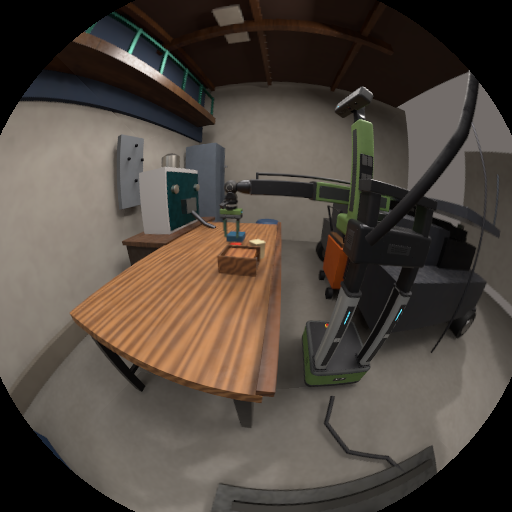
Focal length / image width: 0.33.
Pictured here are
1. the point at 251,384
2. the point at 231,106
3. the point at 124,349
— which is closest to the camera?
the point at 251,384

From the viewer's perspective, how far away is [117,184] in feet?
5.000

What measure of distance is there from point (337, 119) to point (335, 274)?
13.084 ft

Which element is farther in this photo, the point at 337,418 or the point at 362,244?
the point at 337,418

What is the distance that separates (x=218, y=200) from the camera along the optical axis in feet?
11.368

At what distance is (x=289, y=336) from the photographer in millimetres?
1543

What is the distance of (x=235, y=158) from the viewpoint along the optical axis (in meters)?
3.804

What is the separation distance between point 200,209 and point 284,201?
2.042 metres

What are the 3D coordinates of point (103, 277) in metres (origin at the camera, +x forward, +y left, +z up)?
(1.554, 1.950, -0.275)

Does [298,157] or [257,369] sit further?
[298,157]

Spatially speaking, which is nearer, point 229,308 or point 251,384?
point 251,384

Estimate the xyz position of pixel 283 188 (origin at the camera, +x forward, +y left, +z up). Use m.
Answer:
(0.750, -0.129, 0.316)

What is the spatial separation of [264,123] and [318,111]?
144.4 cm

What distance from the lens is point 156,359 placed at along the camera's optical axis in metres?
0.419

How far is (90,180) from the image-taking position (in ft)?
3.810

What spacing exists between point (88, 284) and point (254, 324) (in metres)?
2.097

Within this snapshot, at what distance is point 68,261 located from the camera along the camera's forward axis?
101.9 cm

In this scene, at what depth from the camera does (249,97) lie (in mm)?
3060

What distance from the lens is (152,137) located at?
6.543ft

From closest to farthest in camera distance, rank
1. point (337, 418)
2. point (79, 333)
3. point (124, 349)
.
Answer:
point (124, 349) → point (337, 418) → point (79, 333)

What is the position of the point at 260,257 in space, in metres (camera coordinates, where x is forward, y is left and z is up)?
(1.174, -0.031, -0.010)

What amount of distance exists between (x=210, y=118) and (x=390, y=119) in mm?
4842

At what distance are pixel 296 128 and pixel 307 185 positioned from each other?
3865 millimetres
